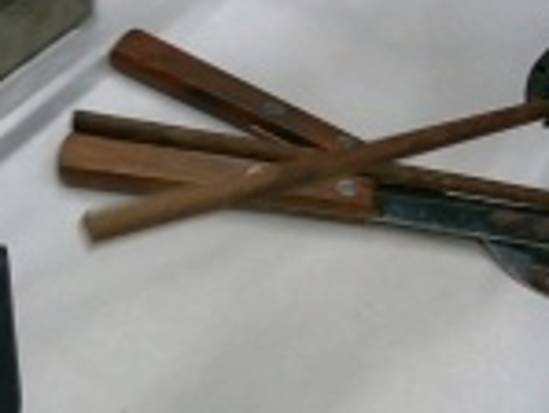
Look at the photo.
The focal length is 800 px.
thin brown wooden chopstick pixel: [311, 171]
